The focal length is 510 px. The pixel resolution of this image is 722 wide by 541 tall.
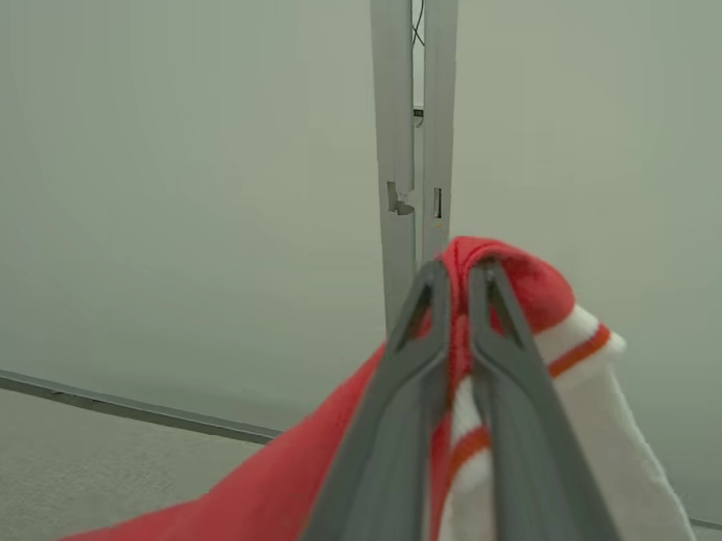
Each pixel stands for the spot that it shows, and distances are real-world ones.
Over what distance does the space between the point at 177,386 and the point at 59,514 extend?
0.436 m

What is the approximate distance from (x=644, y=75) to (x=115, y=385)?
85.7 cm

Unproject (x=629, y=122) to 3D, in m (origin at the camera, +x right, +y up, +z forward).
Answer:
(0.248, 0.138, 0.437)

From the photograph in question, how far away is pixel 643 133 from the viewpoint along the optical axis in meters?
0.438

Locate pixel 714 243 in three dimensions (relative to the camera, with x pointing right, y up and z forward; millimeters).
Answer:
(348, 25, 460)

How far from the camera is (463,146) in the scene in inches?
19.75

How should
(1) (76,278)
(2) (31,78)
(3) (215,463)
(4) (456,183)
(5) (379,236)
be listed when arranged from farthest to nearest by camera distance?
1. (1) (76,278)
2. (2) (31,78)
3. (5) (379,236)
4. (4) (456,183)
5. (3) (215,463)

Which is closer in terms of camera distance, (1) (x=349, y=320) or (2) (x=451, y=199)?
(2) (x=451, y=199)

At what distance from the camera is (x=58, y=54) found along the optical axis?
0.621 metres

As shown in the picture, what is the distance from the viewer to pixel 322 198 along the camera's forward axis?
59.3cm

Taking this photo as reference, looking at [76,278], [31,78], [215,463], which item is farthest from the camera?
[76,278]

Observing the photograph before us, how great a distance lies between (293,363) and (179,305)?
0.176 m

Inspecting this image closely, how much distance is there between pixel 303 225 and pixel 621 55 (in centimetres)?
38.5

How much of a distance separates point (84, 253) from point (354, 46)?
49.5cm

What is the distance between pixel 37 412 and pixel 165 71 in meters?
0.361

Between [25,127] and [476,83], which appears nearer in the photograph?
[476,83]

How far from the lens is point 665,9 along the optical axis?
38.7 cm

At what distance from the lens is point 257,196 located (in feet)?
2.040

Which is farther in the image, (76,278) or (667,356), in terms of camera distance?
(76,278)

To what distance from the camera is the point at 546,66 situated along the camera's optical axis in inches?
17.42

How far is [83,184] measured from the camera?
0.703m

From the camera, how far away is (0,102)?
2.245 ft

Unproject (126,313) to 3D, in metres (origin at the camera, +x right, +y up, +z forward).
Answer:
(-0.330, -0.059, 0.790)
